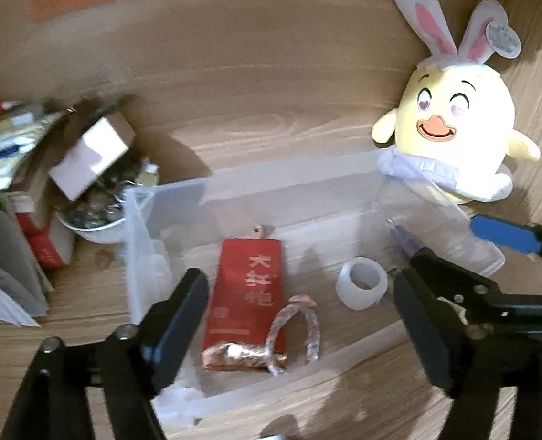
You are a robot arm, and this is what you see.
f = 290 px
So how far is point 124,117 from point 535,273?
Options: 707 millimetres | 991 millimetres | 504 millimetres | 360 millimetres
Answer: 504 millimetres
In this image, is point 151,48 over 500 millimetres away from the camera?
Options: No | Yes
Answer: No
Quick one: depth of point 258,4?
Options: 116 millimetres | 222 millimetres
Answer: 222 millimetres
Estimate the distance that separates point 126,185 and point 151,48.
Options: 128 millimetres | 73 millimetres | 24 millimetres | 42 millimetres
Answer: 128 millimetres
